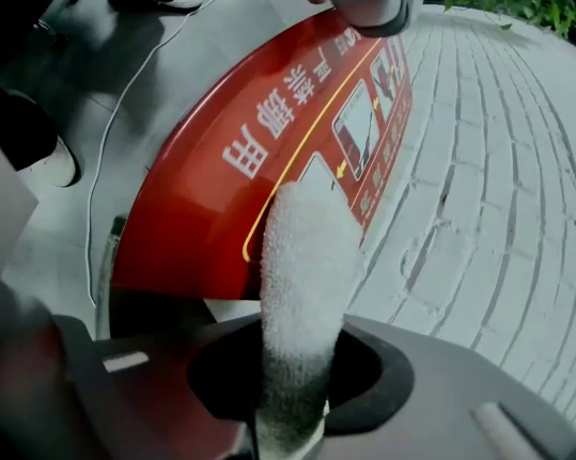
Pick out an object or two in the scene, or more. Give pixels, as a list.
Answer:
- red box (201, 199)

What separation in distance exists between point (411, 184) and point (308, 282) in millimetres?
273

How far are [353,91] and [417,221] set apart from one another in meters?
0.209

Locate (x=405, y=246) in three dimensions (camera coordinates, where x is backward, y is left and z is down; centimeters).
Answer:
(-20.1, -17.3, 2.4)

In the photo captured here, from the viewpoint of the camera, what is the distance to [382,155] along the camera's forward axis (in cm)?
14.8

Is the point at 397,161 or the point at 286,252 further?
the point at 397,161

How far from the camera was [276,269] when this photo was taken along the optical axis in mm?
68

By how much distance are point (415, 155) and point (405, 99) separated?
107mm

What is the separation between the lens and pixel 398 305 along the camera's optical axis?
0.597 ft

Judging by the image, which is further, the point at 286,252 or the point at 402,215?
the point at 402,215

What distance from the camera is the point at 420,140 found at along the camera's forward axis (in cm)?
23.1

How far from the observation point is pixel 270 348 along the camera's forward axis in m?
0.060

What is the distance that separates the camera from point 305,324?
0.197 ft

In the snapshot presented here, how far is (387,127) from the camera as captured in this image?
0.458 ft

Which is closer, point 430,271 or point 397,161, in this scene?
point 430,271

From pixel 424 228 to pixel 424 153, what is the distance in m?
0.153

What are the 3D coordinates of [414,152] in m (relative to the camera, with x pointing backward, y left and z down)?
(-0.233, -0.232, -0.149)

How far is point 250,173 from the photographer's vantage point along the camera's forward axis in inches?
2.49
